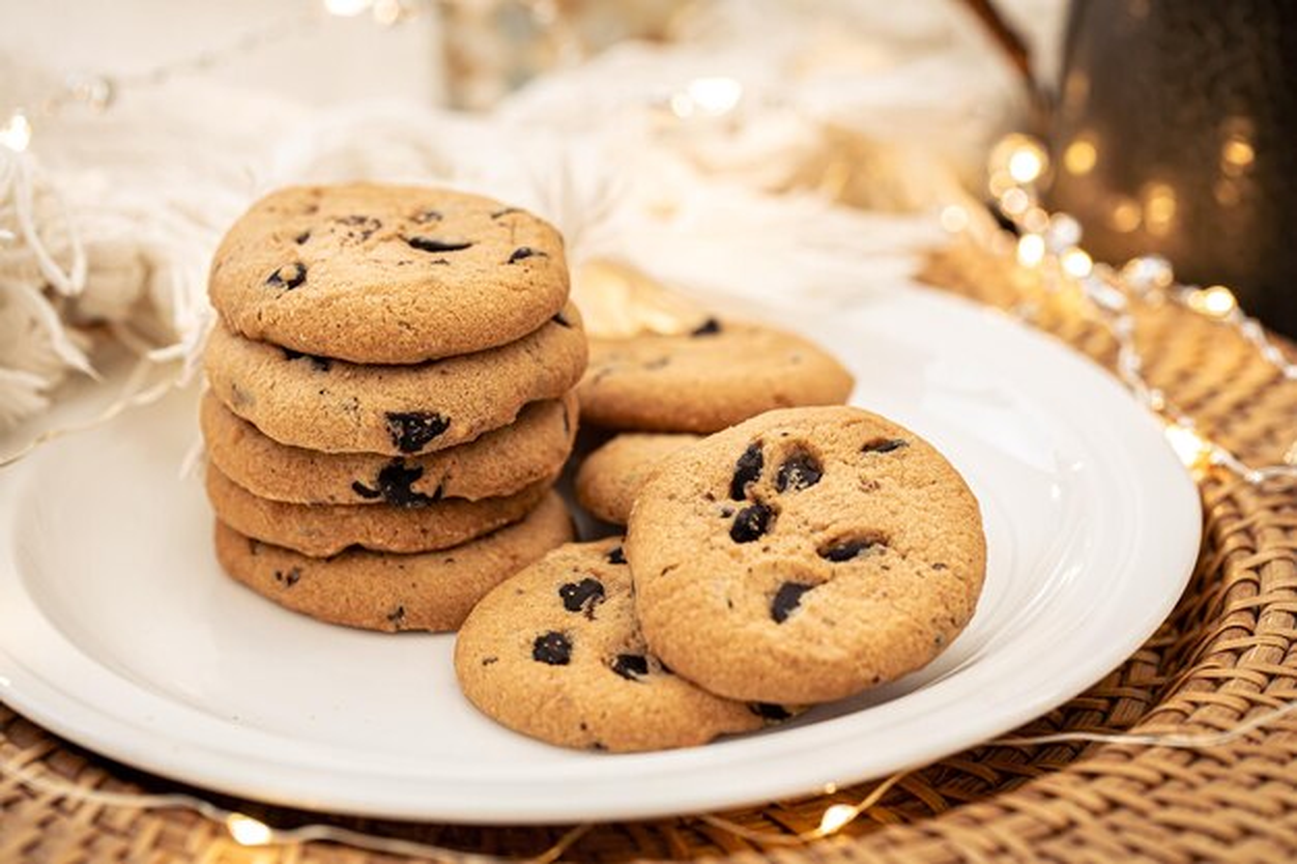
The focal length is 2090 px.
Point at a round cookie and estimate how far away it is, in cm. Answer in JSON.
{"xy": [390, 390], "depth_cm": 33.7}
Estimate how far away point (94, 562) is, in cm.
37.5
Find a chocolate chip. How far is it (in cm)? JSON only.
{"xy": [398, 485], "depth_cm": 34.7}
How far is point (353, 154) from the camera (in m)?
0.445
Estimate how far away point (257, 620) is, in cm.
36.4
